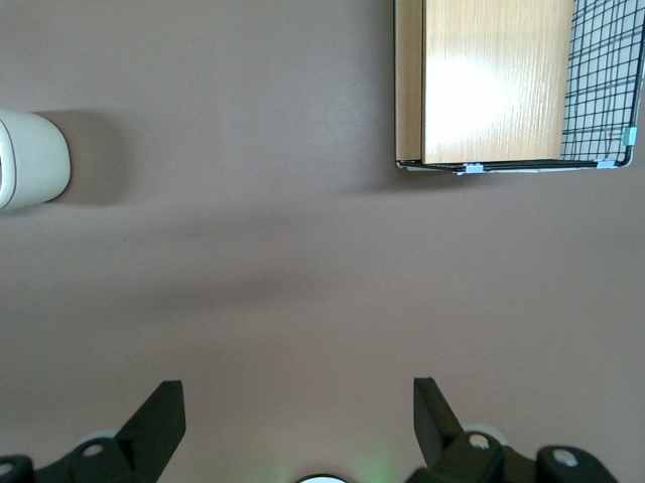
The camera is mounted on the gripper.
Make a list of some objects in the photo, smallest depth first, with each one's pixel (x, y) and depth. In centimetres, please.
- black wire basket: [605, 77]; 38.0 cm
- light wooden box: [482, 86]; 42.0 cm
- white cup: [35, 167]; 48.4 cm

